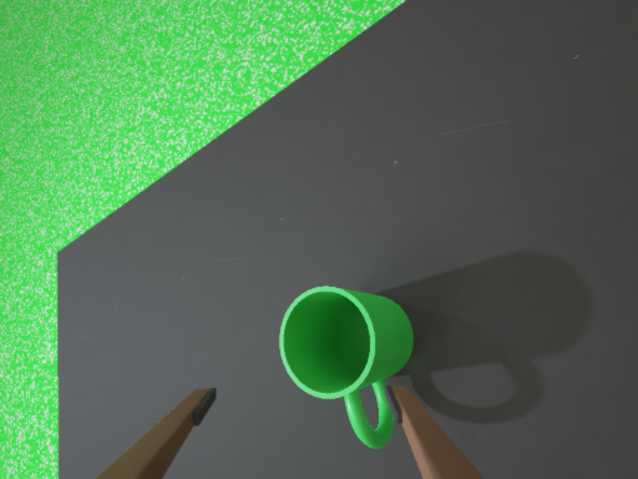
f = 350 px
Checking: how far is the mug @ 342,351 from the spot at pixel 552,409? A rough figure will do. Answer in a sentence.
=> The distance separating the mug @ 342,351 and the spot at pixel 552,409 is roughly 6 inches.
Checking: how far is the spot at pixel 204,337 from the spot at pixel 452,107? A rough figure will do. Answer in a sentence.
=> The distance separating the spot at pixel 204,337 and the spot at pixel 452,107 is roughly 13 inches.
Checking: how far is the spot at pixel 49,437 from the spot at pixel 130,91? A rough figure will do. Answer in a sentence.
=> The distance separating the spot at pixel 49,437 and the spot at pixel 130,91 is roughly 64 inches.
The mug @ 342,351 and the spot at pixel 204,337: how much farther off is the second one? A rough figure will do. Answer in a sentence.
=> The spot at pixel 204,337 is farther from the camera than the mug @ 342,351 by 3 inches.
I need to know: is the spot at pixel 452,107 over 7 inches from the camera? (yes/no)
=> Yes
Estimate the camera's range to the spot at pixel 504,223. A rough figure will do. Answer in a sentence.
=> The distance between the lens and the spot at pixel 504,223 is 10 inches.
